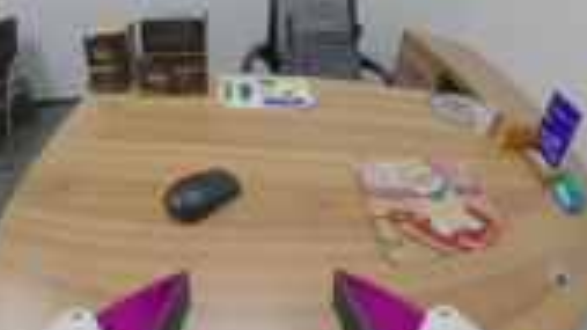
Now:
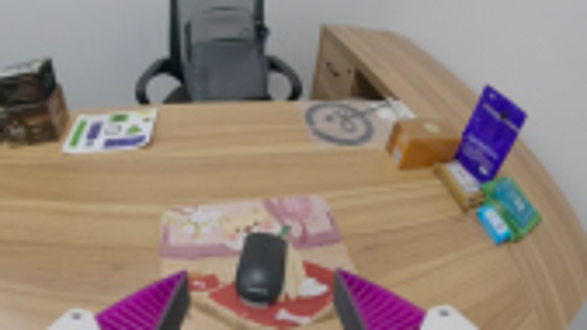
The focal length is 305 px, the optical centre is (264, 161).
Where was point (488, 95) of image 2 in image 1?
[555, 98]
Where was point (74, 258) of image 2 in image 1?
[273, 198]
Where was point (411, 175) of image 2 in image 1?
[507, 155]
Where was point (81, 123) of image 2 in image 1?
[227, 82]
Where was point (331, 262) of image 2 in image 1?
[480, 206]
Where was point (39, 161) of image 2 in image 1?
[189, 111]
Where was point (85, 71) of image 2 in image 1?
hidden
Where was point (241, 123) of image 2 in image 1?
[381, 100]
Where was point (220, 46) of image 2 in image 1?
[319, 38]
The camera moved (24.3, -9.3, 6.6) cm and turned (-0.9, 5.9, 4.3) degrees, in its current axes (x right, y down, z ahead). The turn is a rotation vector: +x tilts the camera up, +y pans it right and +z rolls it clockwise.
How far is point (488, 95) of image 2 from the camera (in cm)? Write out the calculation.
In image 1: (555, 98)
Lens distortion: too large to triangulate
Depth by eye ≈ 49.9 cm
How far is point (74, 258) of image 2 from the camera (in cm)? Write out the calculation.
In image 1: (273, 198)
Lens distortion: too large to triangulate
Depth by eye ≈ 35.5 cm
